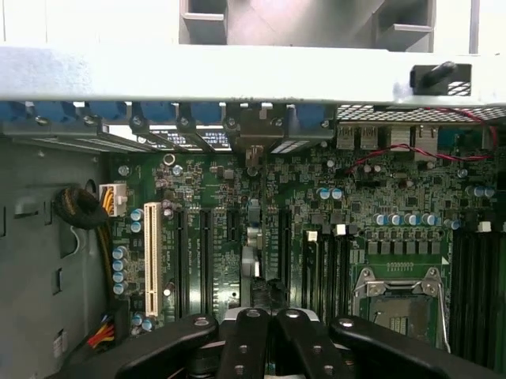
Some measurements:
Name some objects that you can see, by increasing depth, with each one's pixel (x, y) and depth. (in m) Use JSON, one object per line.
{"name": "black cable bundle", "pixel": [77, 207], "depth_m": 0.185}
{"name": "white power connector", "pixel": [119, 197], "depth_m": 0.226}
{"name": "beige expansion slot", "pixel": [153, 285], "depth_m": 0.235}
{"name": "blue capacitor", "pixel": [137, 215], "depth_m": 0.238}
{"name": "blue capacitor", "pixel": [136, 227], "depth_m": 0.238}
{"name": "blue capacitor", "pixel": [118, 265], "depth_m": 0.239}
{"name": "blue capacitor", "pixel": [119, 252], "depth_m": 0.239}
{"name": "blue capacitor", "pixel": [118, 289], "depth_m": 0.239}
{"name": "blue capacitor", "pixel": [118, 276], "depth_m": 0.239}
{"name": "blue capacitor", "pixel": [337, 193], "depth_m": 0.241}
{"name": "blue capacitor", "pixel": [137, 320], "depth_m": 0.242}
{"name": "blue capacitor", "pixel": [146, 325], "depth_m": 0.243}
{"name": "blue capacitor", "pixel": [324, 193], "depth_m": 0.243}
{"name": "black memory slot", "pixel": [232, 216], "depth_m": 0.245}
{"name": "black memory slot", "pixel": [285, 215], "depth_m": 0.245}
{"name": "black memory slot", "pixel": [181, 261], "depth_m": 0.246}
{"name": "black memory slot", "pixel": [342, 245], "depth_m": 0.246}
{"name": "black memory slot", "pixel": [206, 246], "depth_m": 0.246}
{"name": "black memory slot", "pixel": [332, 276], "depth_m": 0.249}
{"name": "green motherboard", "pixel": [374, 241], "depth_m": 0.250}

